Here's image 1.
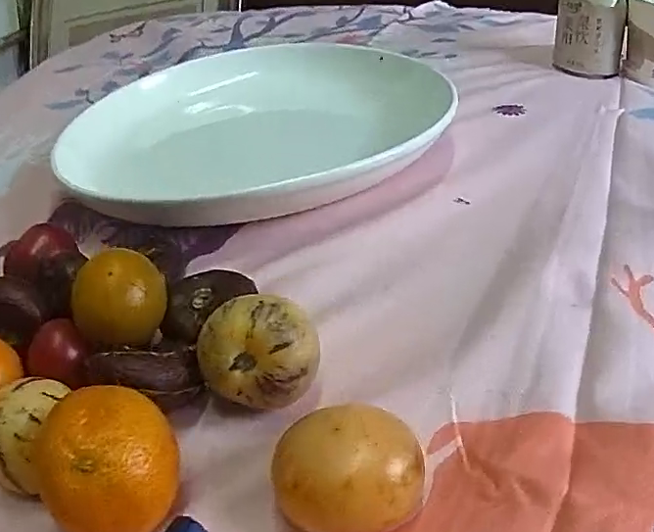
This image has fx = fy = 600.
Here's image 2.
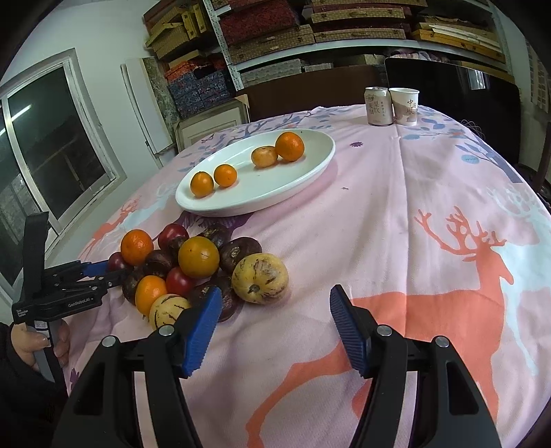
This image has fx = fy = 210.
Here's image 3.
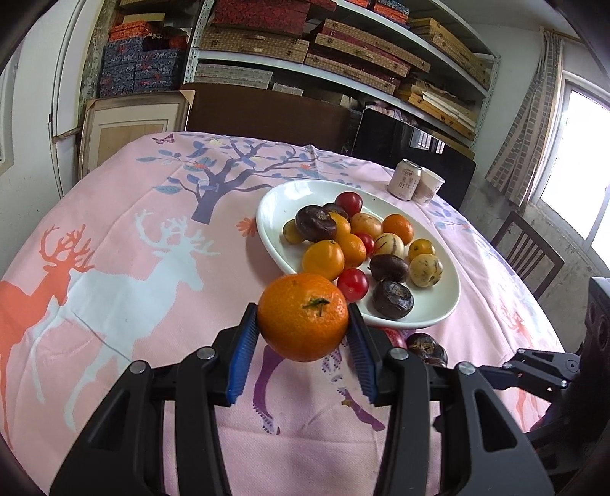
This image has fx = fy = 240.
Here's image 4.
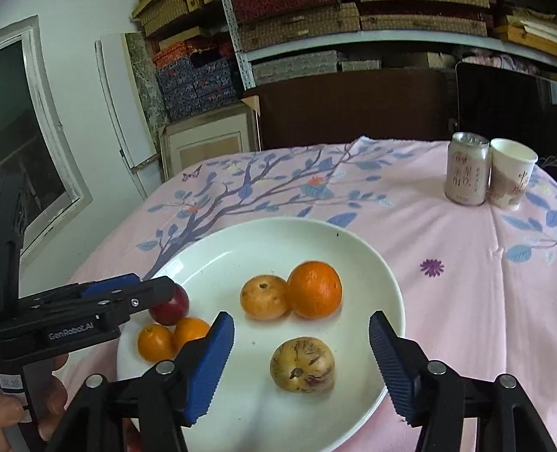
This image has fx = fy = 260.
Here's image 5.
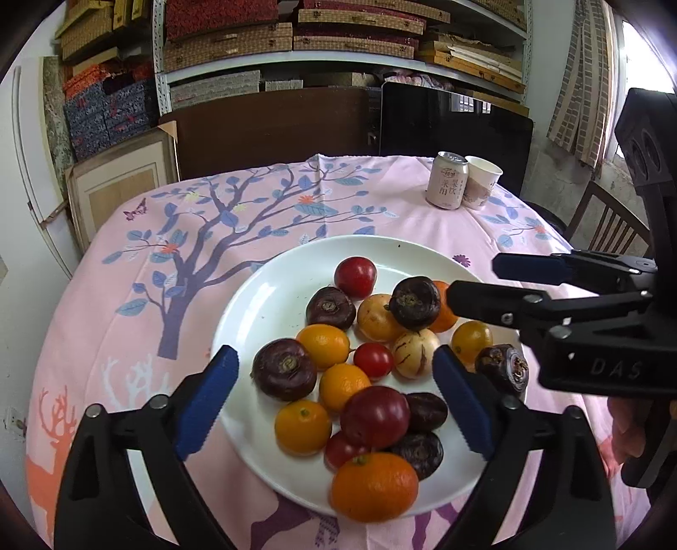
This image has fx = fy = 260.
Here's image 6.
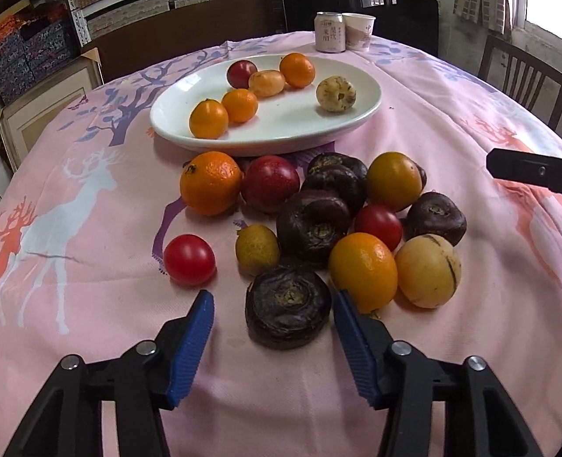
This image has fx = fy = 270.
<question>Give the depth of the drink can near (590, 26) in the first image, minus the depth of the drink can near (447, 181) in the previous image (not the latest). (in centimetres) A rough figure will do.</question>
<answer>11 cm.</answer>
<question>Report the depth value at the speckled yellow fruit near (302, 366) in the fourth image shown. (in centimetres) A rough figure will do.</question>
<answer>14 cm.</answer>
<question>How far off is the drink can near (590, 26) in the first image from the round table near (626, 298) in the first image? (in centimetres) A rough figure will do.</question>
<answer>35 cm.</answer>
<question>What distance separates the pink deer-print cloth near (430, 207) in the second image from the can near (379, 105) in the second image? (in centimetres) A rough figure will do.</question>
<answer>33 cm.</answer>
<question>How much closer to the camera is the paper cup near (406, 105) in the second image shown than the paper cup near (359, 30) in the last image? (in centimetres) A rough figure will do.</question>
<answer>11 cm.</answer>
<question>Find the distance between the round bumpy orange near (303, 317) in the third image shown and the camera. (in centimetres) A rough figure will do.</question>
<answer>10 cm.</answer>
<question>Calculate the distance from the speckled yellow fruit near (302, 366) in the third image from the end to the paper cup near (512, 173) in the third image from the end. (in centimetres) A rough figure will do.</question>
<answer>33 cm.</answer>
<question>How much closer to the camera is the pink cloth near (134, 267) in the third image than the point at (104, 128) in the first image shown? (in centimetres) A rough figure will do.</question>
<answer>24 cm.</answer>
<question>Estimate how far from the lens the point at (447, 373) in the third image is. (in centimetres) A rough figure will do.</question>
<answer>7 cm.</answer>
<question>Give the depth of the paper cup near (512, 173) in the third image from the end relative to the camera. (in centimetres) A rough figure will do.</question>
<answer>23 cm.</answer>
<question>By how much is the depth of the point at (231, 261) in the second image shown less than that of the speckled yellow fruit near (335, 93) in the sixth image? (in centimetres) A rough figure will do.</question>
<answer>5 cm.</answer>
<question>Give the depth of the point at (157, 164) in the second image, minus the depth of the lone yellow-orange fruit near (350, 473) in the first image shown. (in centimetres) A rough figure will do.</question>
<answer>121 cm.</answer>
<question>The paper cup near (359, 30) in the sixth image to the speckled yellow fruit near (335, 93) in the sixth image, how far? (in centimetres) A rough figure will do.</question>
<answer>36 cm.</answer>
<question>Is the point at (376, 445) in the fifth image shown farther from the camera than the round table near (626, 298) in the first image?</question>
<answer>No.</answer>
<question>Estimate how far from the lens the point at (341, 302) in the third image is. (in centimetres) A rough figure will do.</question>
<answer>11 cm.</answer>
